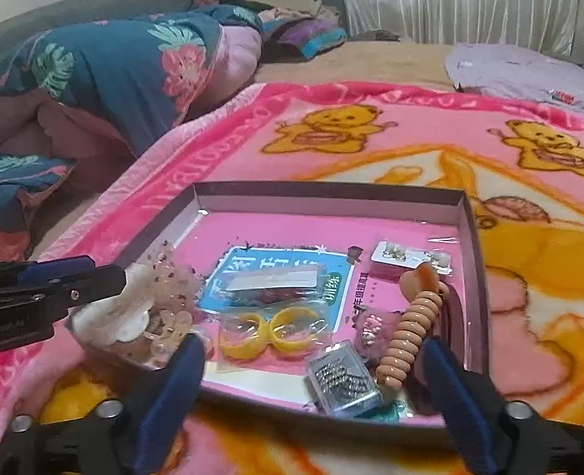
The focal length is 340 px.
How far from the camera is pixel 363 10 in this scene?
2192 millimetres

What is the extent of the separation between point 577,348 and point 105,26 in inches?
31.29

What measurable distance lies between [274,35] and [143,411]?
54.85 inches

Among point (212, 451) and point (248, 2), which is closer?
point (212, 451)

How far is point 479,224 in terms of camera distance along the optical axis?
0.998 ft

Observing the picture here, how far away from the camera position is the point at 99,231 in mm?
423

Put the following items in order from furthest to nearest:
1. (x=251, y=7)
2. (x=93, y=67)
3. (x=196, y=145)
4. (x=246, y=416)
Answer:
(x=251, y=7), (x=196, y=145), (x=93, y=67), (x=246, y=416)

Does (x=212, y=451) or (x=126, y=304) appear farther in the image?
(x=126, y=304)

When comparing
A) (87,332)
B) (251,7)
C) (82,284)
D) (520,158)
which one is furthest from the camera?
(251,7)

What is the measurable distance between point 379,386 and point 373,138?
0.401 metres

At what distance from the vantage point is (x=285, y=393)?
19.9cm

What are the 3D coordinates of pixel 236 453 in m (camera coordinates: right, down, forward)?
(-0.035, 0.127, 0.171)

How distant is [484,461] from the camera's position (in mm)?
57

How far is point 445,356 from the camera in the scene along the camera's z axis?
0.098 m

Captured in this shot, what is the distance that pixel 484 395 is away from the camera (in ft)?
0.249

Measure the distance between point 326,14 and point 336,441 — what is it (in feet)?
8.007

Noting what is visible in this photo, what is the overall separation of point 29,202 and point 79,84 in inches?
8.09

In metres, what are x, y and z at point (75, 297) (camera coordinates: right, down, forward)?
(-0.118, 0.031, 0.155)

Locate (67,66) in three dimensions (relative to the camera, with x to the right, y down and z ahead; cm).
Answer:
(-37.0, -28.1, 41.1)

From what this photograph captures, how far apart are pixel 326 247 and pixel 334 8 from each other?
8.147 ft

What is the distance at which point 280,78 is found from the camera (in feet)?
3.227

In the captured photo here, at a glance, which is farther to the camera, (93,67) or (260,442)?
(93,67)

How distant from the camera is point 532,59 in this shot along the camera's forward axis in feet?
3.320
